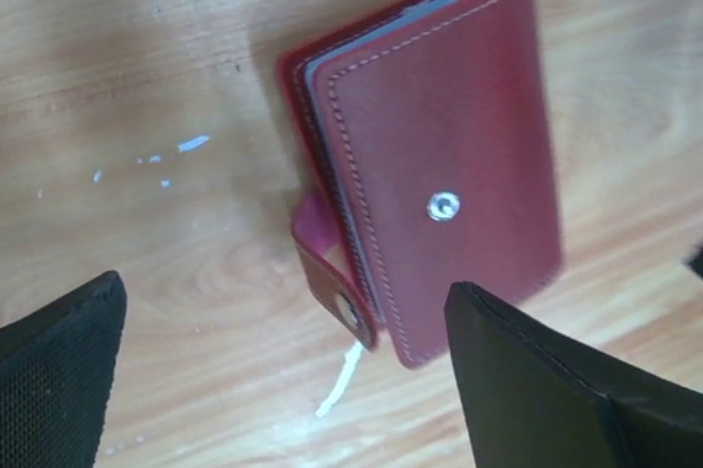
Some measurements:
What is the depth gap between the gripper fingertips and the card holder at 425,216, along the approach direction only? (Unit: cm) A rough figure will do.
3 cm
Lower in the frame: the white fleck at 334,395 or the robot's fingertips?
the white fleck at 334,395
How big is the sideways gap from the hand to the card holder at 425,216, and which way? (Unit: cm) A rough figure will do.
right 4 cm
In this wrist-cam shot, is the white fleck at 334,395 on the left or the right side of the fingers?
right
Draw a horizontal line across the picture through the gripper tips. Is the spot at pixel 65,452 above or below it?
below
